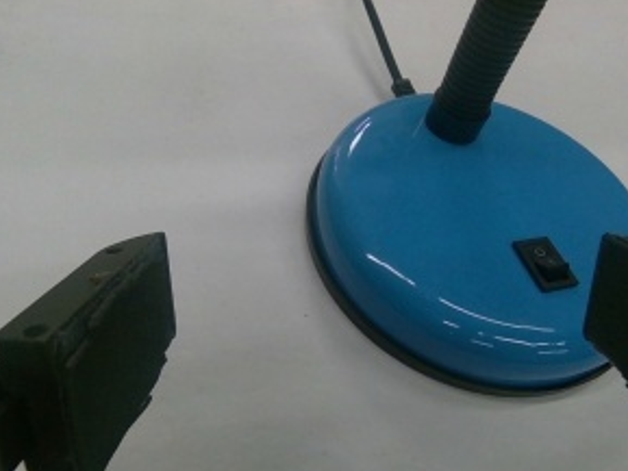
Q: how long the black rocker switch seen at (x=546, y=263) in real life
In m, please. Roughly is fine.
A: About 0.02 m
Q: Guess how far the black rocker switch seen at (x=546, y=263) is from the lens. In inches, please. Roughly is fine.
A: About 6 in
